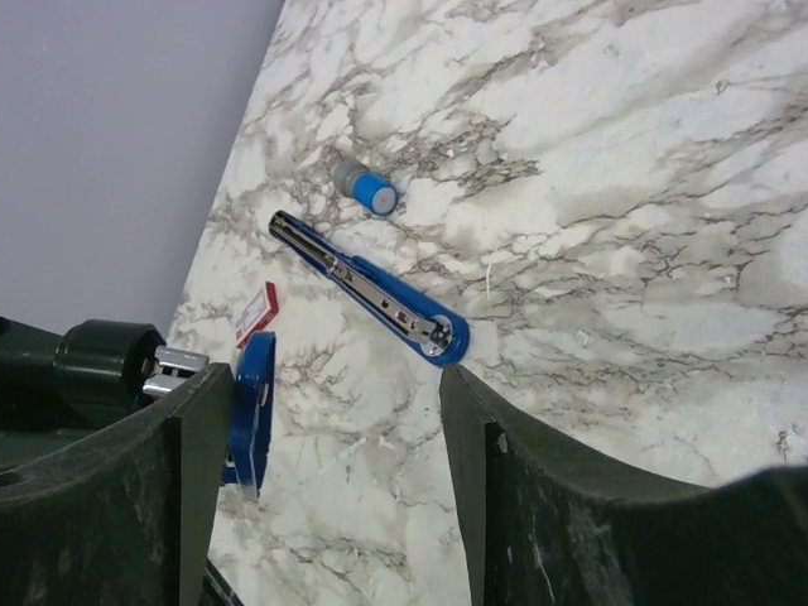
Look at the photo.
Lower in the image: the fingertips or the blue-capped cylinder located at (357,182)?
the fingertips
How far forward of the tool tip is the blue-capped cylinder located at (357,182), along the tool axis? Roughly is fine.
0.29 m
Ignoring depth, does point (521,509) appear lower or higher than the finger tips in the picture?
lower
